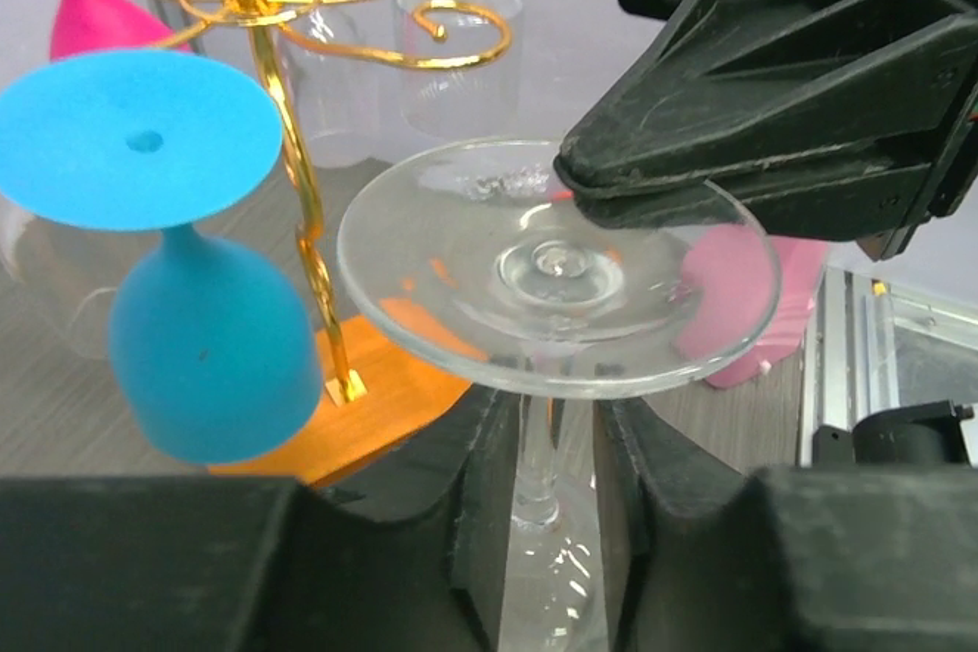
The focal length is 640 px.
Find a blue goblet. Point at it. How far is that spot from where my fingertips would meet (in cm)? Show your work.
Where the fingertips would meet: at (551, 378), depth ≈ 14.9 cm
Blue goblet: at (129, 136), depth ≈ 18.4 cm
Ahead = object depth − fingertip depth = 18.4 − 14.9 = 3.5 cm
Right of the fingertips ≈ -12.4 cm
Down from the fingertips ≈ -6.6 cm
Total distance = √(ahead² + right² + down²) = √(3.5² + (-12.4)² + (-6.6)²) = 14.5 cm
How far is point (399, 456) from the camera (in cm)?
9.1
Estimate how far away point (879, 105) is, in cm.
12.2
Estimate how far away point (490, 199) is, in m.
0.116
